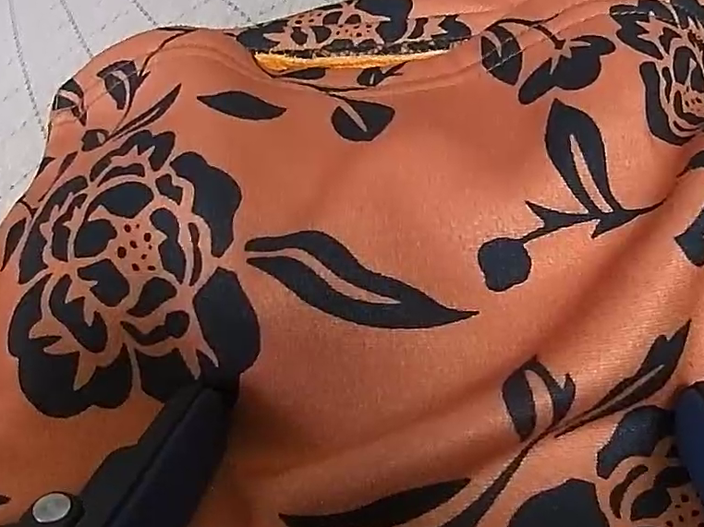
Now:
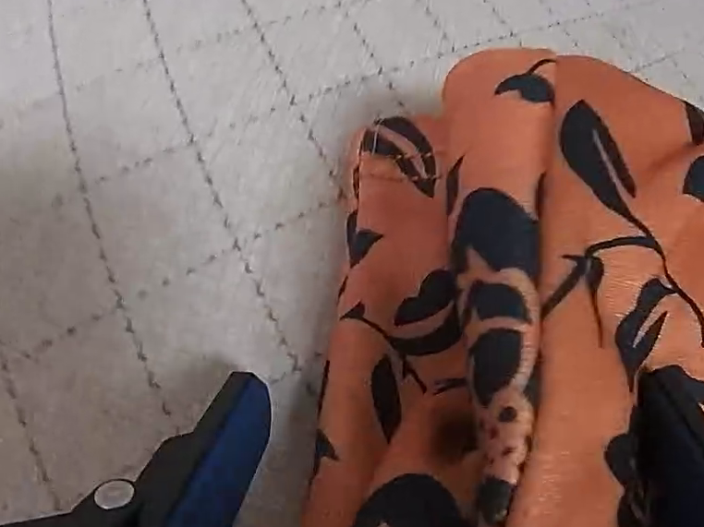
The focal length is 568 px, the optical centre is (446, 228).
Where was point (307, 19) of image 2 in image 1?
[55, 62]
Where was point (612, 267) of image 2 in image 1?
moved
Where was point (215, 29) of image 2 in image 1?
[2, 96]
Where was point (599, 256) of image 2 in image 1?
moved
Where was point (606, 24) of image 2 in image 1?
out of view
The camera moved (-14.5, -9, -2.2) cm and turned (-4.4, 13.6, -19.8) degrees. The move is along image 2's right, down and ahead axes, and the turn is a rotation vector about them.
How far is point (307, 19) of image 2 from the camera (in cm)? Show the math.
Same point in image 1: (55, 62)
Lens distortion: too large to triangulate
Depth by eye ≈ 18.5 cm
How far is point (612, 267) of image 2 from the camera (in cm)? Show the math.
Same point in image 1: it moved, so can't triangulate
Depth by eye ≈ 9.1 cm
